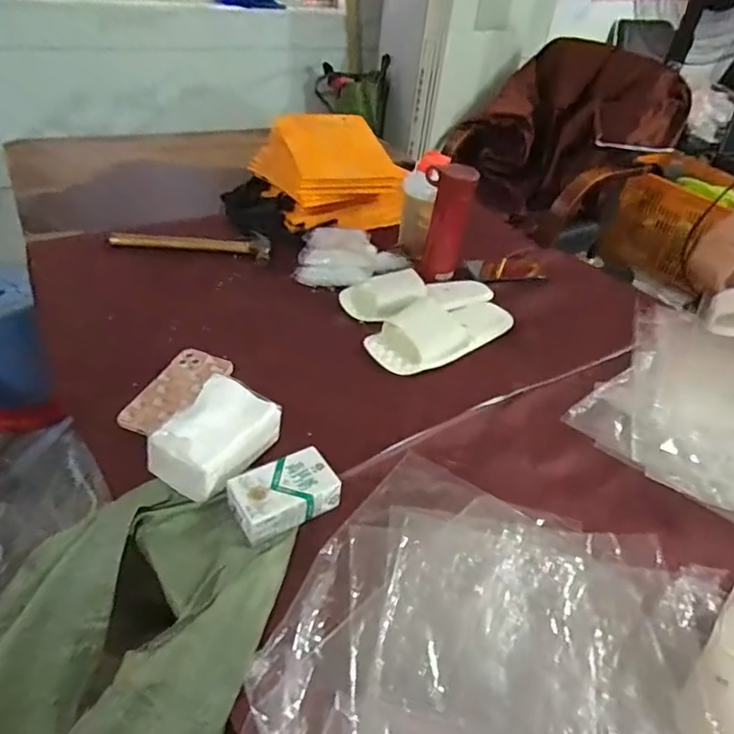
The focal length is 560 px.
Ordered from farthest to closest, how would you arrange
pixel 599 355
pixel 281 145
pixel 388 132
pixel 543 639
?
pixel 388 132
pixel 281 145
pixel 599 355
pixel 543 639

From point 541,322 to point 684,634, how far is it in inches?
20.35

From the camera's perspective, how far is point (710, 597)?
21.62 inches

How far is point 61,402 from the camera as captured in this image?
1378mm

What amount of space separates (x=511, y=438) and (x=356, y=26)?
5.822 ft

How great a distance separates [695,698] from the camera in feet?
1.612

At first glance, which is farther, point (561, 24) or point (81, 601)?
point (561, 24)

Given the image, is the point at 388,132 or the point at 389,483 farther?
the point at 388,132

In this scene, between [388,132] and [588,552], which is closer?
[588,552]

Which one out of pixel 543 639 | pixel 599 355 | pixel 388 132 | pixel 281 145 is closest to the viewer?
pixel 543 639

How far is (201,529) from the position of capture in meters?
0.587

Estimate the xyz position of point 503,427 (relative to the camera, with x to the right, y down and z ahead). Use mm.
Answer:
(181, 81, 741)

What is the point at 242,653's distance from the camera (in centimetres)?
49.5

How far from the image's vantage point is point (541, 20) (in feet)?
6.572

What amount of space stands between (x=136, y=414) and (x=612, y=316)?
0.749m

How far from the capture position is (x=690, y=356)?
32.78 inches

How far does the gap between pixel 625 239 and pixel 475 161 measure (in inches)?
33.14

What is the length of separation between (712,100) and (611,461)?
2.323m

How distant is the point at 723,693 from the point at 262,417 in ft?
1.688

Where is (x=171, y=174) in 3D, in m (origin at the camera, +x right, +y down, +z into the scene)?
(-0.523, -0.515, 1.490)

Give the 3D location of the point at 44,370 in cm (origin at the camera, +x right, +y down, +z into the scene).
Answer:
(-77.8, 0.9, 134.3)

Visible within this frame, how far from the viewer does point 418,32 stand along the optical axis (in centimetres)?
185.8

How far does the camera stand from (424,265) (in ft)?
3.346
